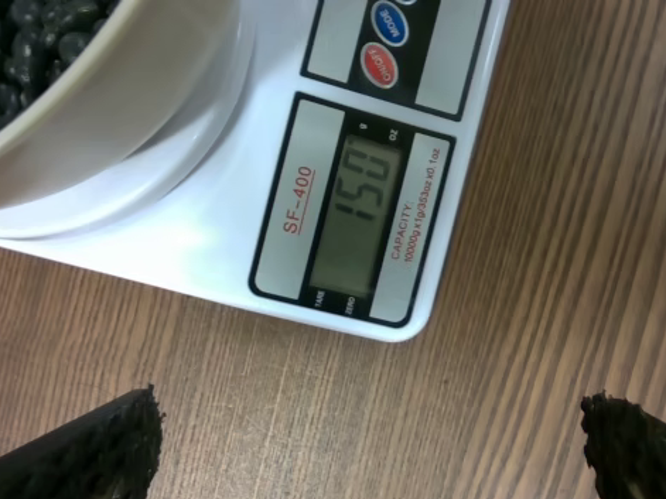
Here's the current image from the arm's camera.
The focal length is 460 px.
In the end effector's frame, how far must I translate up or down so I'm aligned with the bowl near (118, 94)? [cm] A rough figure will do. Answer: Up 6cm
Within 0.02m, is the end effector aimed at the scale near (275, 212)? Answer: No
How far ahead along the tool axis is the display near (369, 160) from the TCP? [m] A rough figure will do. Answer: ~0.08m
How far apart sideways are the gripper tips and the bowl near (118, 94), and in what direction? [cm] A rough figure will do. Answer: Left 5cm
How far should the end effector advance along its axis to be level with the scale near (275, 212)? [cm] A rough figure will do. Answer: ~7cm
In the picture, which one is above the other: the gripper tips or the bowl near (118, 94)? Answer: The bowl near (118, 94)
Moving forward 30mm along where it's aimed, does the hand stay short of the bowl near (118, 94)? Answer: No
